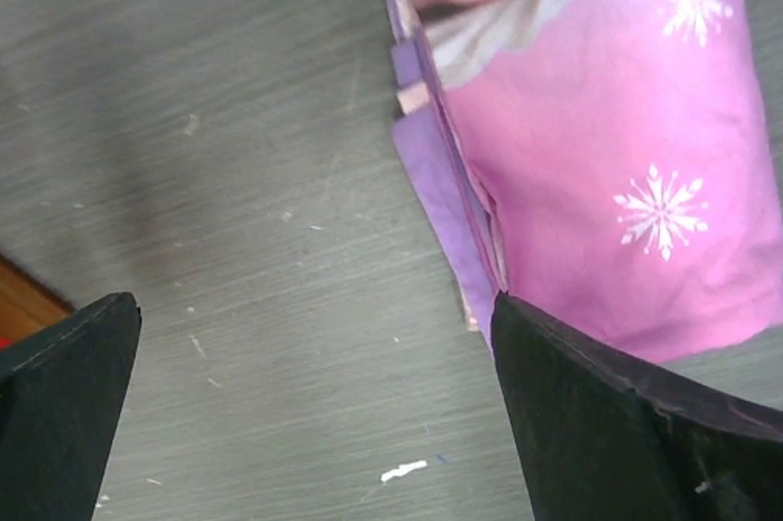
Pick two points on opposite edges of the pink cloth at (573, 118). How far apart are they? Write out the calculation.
Real span ~ 13.3 cm
Edge pixels: (457, 138), (759, 88)
Apparent span = sqrt((759 - 457)**2 + (138 - 88)**2) = 306 px
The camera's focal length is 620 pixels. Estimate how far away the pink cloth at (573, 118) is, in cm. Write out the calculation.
Distance from the camera = focal length * real span / apparent span = 620 * 13.3 / 306 = 26.9 cm
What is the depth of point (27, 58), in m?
0.34
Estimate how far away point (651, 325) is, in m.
0.29
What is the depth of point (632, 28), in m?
0.26
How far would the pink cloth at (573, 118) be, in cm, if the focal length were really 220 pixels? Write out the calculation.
Distance from the camera = focal length * real span / apparent span = 220 * 13.3 / 306 = 9.6 cm
